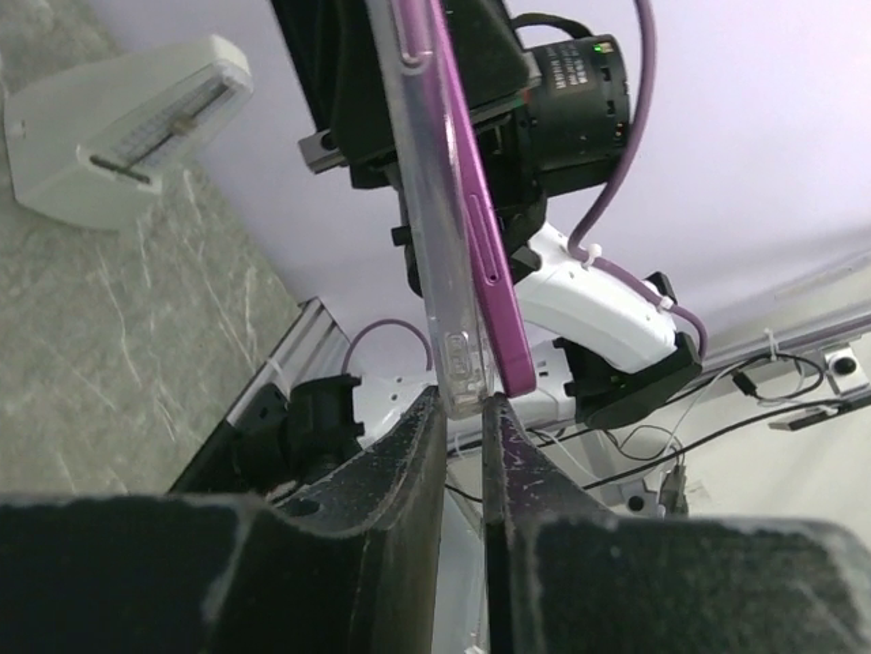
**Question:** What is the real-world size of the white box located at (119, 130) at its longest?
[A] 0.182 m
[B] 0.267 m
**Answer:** [A] 0.182 m

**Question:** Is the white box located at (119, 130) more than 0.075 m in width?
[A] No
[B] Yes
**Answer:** [B] Yes

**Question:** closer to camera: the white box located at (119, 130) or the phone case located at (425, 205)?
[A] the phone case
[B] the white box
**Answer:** [A] the phone case

